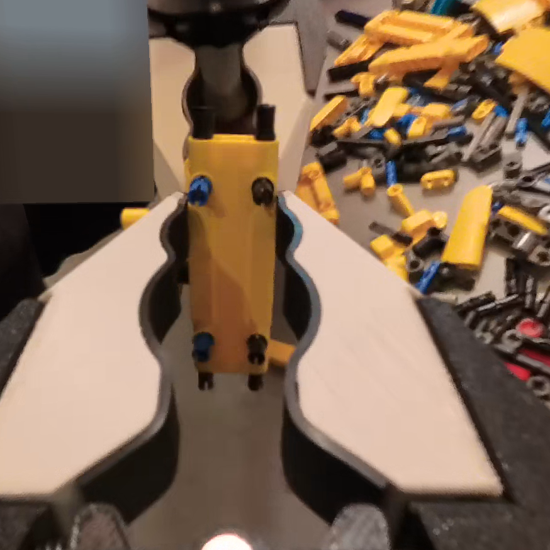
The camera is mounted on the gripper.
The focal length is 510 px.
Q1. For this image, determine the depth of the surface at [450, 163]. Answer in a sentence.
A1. It's about 27.0 centimeters away.

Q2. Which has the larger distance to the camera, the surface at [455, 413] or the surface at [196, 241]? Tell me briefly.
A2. Probably the surface at [196, 241].

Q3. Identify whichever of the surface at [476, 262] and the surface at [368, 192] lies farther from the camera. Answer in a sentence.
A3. It would be the surface at [368, 192].

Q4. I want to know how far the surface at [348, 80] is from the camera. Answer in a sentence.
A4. Its depth is about 37.1 centimeters.

